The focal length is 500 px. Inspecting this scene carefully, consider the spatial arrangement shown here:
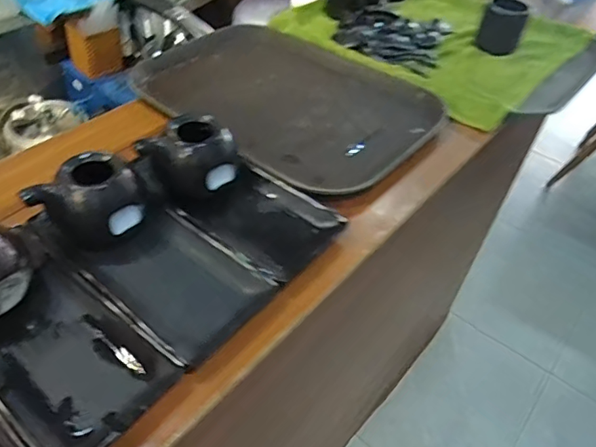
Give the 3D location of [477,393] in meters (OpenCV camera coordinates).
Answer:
(0.599, 0.570, 1.735)

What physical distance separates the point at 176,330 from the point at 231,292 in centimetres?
5.3

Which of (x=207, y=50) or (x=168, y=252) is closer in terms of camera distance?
(x=168, y=252)

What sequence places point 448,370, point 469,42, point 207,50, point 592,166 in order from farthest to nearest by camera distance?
point 592,166, point 448,370, point 469,42, point 207,50

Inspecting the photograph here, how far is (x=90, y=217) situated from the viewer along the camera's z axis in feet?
1.305

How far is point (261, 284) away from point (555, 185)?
2434 millimetres

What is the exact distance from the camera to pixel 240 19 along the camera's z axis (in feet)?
3.392

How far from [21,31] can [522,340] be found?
6.487 feet

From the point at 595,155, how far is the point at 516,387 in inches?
51.56

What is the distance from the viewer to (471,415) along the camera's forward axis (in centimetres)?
169.6

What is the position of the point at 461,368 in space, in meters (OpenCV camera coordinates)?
(0.556, 0.498, 1.769)

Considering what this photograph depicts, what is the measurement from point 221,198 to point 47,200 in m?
0.157

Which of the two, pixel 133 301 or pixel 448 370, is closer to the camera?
pixel 133 301

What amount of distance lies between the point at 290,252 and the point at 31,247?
0.213m

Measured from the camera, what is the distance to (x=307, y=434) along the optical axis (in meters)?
1.754

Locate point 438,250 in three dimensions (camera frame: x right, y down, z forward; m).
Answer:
(0.546, 0.107, 2.014)

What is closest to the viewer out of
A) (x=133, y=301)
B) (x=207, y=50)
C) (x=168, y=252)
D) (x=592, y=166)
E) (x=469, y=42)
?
(x=133, y=301)

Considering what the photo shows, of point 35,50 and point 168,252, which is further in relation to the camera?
point 35,50

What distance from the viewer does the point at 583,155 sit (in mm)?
2518

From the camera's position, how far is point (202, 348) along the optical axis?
35.6 centimetres

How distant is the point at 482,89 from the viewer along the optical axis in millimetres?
670

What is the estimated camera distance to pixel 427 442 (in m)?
1.560

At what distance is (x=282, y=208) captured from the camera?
46.7 cm
